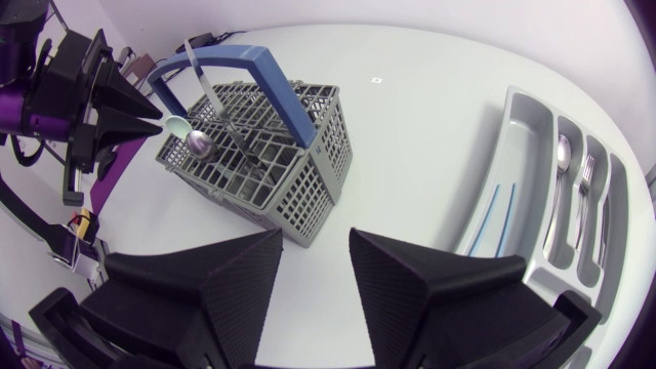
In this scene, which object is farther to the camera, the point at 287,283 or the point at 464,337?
the point at 287,283

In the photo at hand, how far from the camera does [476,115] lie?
0.301 meters

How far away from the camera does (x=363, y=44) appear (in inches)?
19.34

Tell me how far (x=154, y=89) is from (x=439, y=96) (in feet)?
1.421

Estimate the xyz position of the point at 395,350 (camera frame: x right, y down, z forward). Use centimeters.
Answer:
(2.9, 6.6, 6.5)

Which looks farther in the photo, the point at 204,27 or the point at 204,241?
the point at 204,27

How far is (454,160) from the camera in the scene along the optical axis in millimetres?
275

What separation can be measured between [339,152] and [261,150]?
95mm

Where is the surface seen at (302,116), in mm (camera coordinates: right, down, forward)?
(-12, -44, 176)

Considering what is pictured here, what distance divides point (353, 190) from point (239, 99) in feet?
0.603

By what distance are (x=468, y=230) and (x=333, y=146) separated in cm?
16.4

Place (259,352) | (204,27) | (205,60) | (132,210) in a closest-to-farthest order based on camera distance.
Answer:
(205,60), (259,352), (132,210), (204,27)

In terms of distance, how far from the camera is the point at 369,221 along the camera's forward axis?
26.6 centimetres

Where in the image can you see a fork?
(586, 173)

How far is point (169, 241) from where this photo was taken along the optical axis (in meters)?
0.333

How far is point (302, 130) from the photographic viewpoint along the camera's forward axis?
0.182 m

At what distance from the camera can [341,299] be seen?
0.226m

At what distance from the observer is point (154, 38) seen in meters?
1.236
